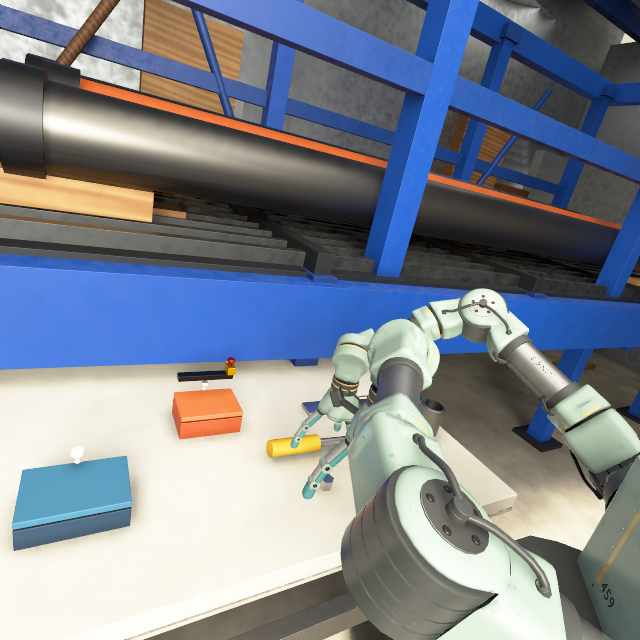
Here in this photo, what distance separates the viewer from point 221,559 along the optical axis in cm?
75.1

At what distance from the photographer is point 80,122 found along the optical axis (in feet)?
3.740

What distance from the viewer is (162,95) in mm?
3247

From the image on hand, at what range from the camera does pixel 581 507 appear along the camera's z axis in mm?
2433

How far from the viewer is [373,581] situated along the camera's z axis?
268 mm

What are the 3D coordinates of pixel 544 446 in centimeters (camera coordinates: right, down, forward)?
(163.9, 92.4, 294.8)

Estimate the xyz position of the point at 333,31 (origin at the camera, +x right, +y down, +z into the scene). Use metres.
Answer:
(0.041, -0.866, 1.211)

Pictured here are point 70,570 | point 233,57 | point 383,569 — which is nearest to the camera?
point 383,569

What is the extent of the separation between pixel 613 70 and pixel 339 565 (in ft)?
24.134

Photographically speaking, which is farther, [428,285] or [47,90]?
[428,285]

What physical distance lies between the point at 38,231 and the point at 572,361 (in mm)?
3091

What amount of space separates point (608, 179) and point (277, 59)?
17.178 ft

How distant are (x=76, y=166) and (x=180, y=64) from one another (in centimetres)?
164.5

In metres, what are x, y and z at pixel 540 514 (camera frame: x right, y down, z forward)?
(1.254, 1.106, 2.296)

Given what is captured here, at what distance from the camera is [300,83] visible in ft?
12.947

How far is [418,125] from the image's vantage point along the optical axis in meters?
1.470

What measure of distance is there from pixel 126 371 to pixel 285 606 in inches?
41.68

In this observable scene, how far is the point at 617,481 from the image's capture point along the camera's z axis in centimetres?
59.4

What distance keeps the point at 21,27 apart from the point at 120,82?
1327 millimetres

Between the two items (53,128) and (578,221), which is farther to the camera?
(578,221)

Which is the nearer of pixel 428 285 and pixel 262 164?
pixel 262 164

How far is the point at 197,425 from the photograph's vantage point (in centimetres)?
103.4

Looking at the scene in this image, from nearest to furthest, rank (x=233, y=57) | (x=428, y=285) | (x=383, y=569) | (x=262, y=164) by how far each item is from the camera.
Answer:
(x=383, y=569) < (x=262, y=164) < (x=428, y=285) < (x=233, y=57)
